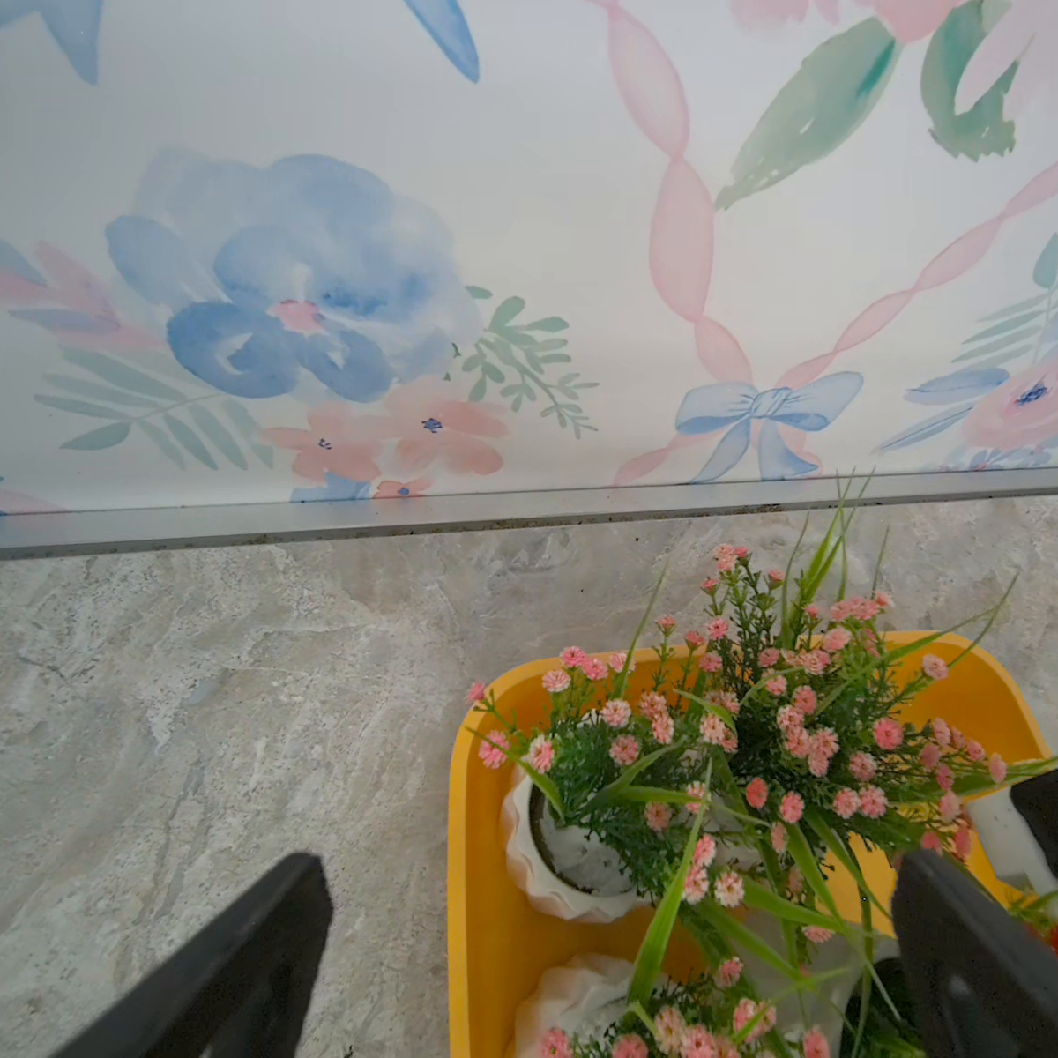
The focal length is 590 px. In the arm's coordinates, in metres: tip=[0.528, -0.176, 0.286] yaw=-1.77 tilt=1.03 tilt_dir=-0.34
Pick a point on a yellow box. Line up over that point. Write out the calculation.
Yellow box: at (511, 942)
Where the gripper would land: (502, 907)
Gap right in the picture ≈ 0.006 m
Gap up in the picture ≈ -0.015 m
Picture right, in the arm's axes = (cos(yaw), sin(yaw)) = (cos(-1.77), sin(-1.77)) = (-0.198, -0.980)
Picture up, in the arm's axes = (-sin(yaw), cos(yaw)) = (0.980, -0.198)
Move = gap right · picture right + gap up · picture up = 0.006 · (-0.198, -0.980) + (-0.015) · (0.980, -0.198) = (-0.016, -0.003) m
Goal = tip + move = (0.528, -0.176) + (-0.016, -0.003) = (0.512, -0.179) m
Distance to move = √((-0.016)² + (-0.003)²) = 0.016 m
Lined up already (within 0.02 m)? 0.016 < 0.02, so yes
